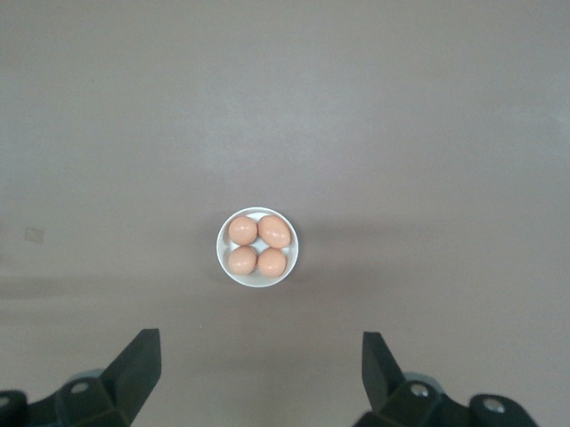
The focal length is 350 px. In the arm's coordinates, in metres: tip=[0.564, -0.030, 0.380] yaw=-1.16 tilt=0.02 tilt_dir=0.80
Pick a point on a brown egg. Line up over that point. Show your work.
Brown egg: pixel (273, 230)
Spot straight below the gripper: (279, 233)
Error right in the picture ≈ -0.008 m
Error up in the picture ≈ 0.004 m
Picture right, in the arm's axes = (cos(yaw), sin(yaw)) = (cos(-1.16), sin(-1.16)) = (0.399, -0.917)
Picture up, in the arm's axes = (-sin(yaw), cos(yaw)) = (0.917, 0.399)
Move = error right × picture right + error up × picture up = -0.008 × (0.399, -0.917) + 0.004 × (0.917, 0.399) = (0.000, 0.009) m
New position = tip + move = (0.564, -0.030) + (0.000, 0.009) = (0.564, -0.021) m
Distance to move = √(0.000² + 0.009²) = 0.009 m
Already lined up (within 0.02 m)? 0.009 < 0.02, so yes
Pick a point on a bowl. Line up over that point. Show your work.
Bowl: pixel (254, 279)
Spot straight below the gripper: (279, 233)
Error right in the picture ≈ -0.039 m
Error up in the picture ≈ -0.070 m
Picture right, in the arm's axes = (cos(yaw), sin(yaw)) = (cos(-1.16), sin(-1.16)) = (0.399, -0.917)
Picture up, in the arm's axes = (-sin(yaw), cos(yaw)) = (0.917, 0.399)
Move = error right × picture right + error up × picture up = -0.039 × (0.399, -0.917) + (-0.070) × (0.917, 0.399) = (-0.080, 0.008) m
New position = tip + move = (0.564, -0.030) + (-0.080, 0.008) = (0.484, -0.022) m
Distance to move = √((-0.080)² + 0.008²) = 0.080 m
Already lined up (within 0.02 m)? 0.080 ≥ 0.02, so no
